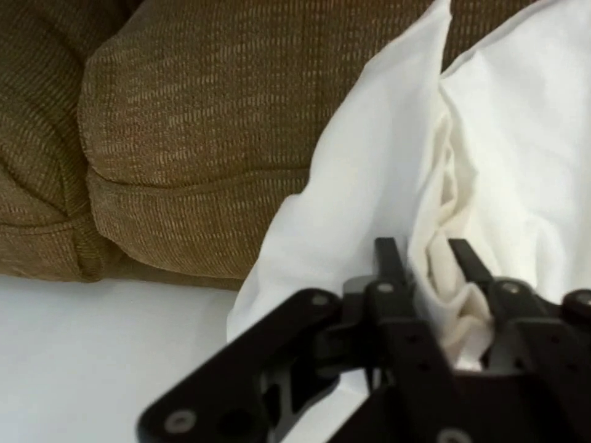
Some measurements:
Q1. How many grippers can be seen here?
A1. One

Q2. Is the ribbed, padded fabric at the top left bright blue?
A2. No, it's brown.

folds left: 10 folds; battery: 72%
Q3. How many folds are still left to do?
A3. 10 folds

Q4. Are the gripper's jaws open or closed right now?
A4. The gripper is closed on a bunch of white cloth.

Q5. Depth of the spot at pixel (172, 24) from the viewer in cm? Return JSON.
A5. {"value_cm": 31.4}

